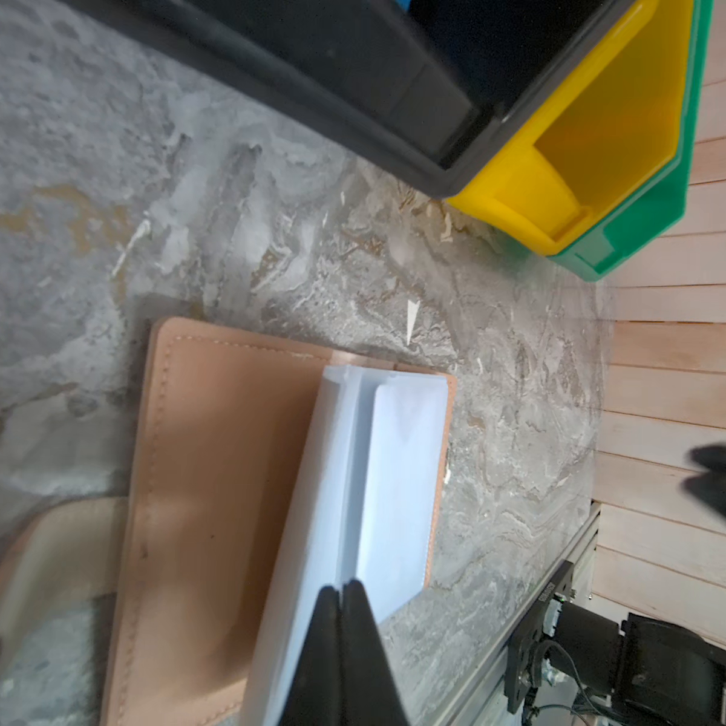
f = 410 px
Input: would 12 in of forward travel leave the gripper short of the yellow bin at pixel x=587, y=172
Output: No
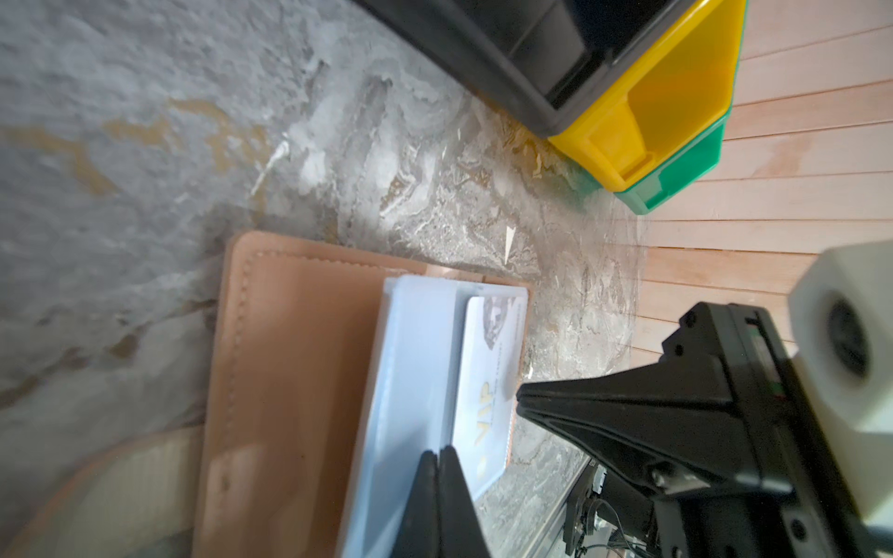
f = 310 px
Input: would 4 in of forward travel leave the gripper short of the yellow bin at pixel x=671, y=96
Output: Yes
